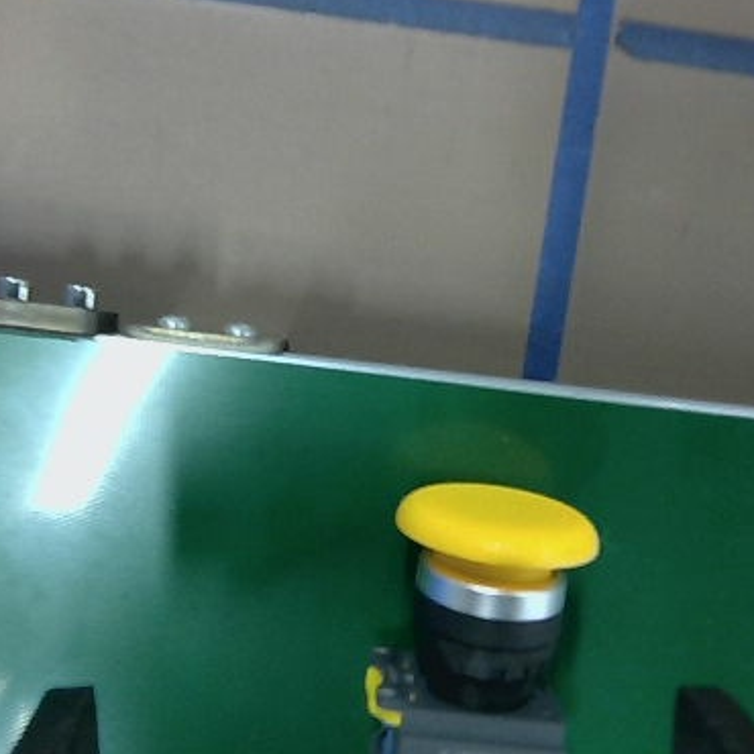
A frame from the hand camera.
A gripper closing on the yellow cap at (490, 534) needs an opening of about 22mm.
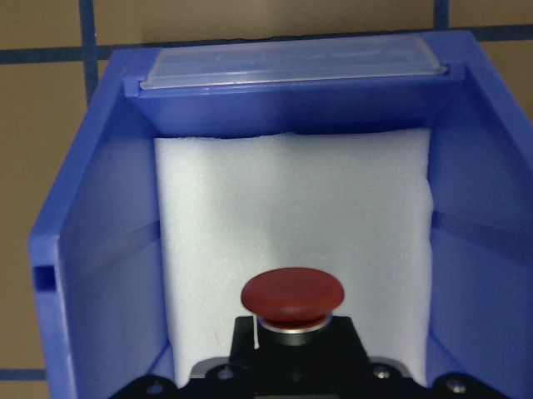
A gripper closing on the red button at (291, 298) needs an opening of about 38mm.
